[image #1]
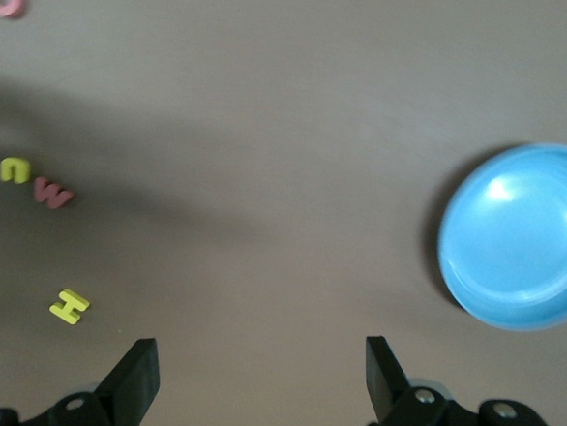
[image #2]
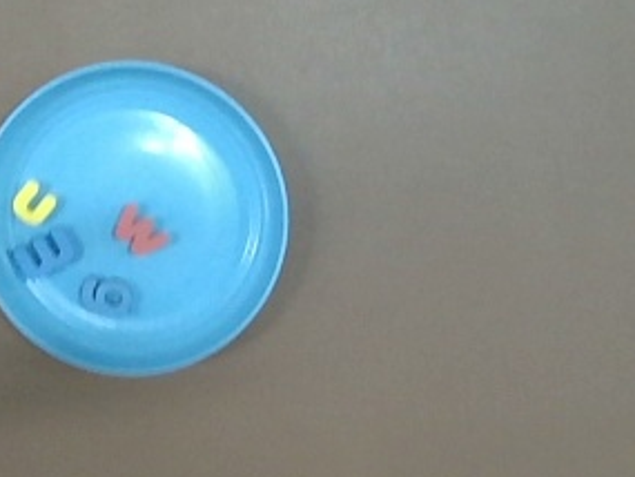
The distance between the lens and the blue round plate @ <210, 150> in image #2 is 55 centimeters.
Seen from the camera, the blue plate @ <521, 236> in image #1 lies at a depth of 40 centimeters.
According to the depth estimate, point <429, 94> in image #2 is 57 centimeters from the camera.
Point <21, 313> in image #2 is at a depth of 53 centimeters.
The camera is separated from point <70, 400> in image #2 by 56 centimeters.
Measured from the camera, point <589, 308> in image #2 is 60 centimeters away.
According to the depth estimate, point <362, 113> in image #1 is 38 centimeters from the camera.
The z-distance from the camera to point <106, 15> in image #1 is 35 centimeters.
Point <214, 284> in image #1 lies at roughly 42 centimeters from the camera.
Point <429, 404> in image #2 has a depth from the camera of 59 centimeters.
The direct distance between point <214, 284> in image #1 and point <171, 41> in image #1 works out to 25 centimeters.
